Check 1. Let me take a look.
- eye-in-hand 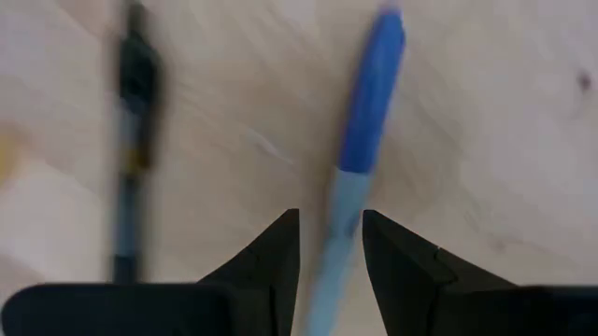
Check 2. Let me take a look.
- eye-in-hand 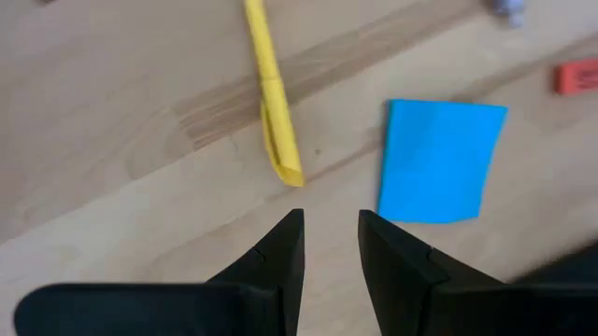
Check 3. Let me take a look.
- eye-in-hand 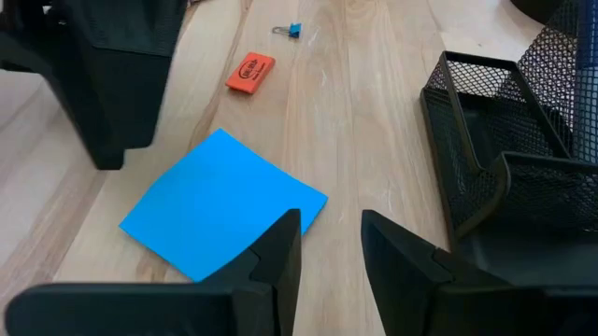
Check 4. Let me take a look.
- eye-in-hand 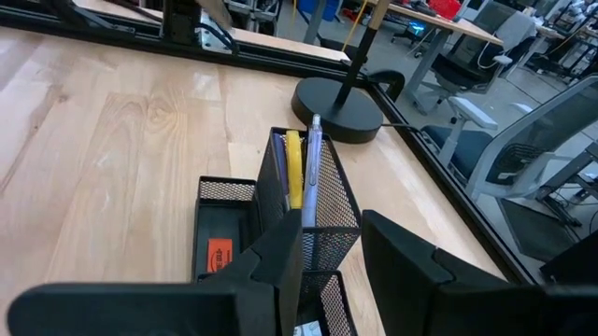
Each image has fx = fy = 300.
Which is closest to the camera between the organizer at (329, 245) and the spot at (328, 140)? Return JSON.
{"estimate": "organizer at (329, 245)"}
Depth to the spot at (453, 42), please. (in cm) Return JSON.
{"estimate_cm": 291.6}
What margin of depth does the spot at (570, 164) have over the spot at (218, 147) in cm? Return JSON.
{"estimate_cm": 171.8}
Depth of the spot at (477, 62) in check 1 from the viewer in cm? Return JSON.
{"estimate_cm": 9.9}
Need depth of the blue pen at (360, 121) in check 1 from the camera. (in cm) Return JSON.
{"estimate_cm": 10.1}
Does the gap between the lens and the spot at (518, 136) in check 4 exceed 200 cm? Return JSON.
{"estimate": false}
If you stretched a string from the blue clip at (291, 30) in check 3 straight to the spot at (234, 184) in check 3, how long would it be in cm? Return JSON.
{"estimate_cm": 16.5}
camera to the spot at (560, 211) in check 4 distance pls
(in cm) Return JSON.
{"estimate_cm": 209.3}
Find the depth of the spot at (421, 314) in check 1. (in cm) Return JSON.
{"estimate_cm": 6.4}
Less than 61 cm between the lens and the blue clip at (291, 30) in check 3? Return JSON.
{"estimate": true}
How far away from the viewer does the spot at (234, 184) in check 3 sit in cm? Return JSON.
{"estimate_cm": 16.5}
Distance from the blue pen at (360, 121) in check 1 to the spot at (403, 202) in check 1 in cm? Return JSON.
{"estimate_cm": 3.7}
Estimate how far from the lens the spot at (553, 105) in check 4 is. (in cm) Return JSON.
{"estimate_cm": 111.5}
